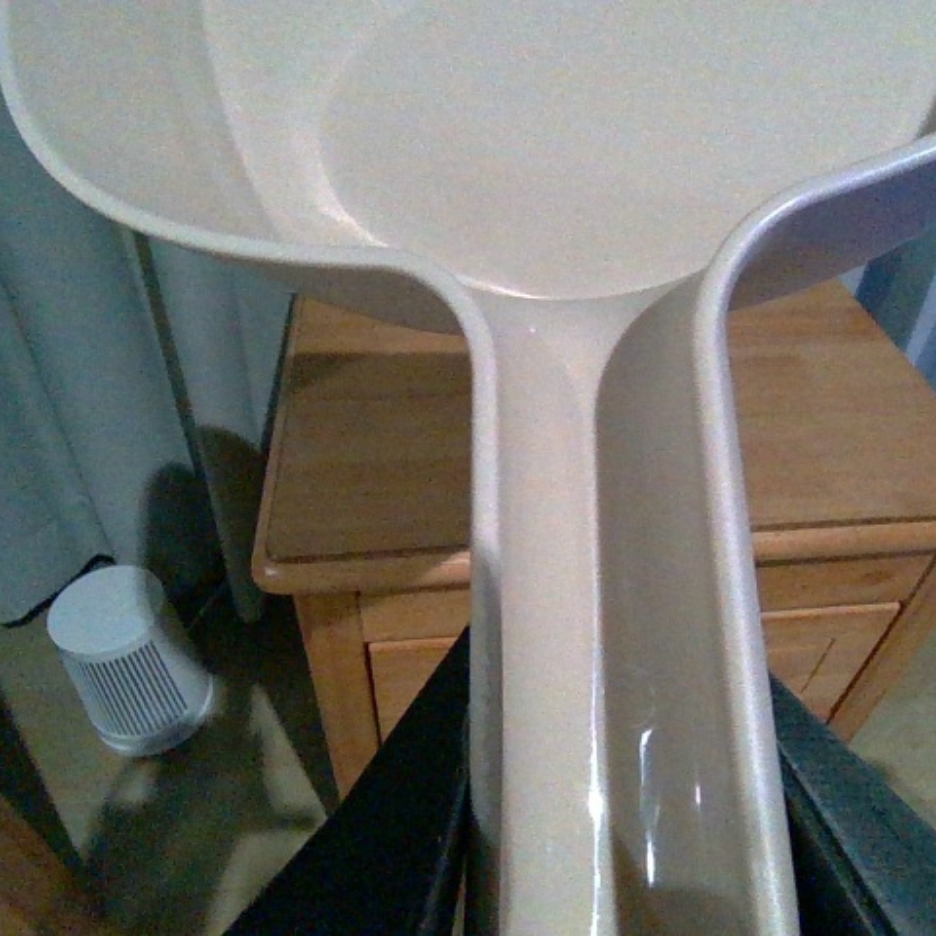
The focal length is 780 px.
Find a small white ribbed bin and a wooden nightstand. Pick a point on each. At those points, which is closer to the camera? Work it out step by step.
Small white ribbed bin: at (133, 660), depth: about 73.4 cm
Wooden nightstand: at (390, 447), depth: about 50.0 cm
Comparison: 50.0 < 73.4
Answer: wooden nightstand
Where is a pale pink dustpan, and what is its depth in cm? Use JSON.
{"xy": [546, 137], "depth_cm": 17.1}
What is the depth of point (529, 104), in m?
0.17
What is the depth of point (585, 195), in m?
0.17
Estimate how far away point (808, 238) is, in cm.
9.1
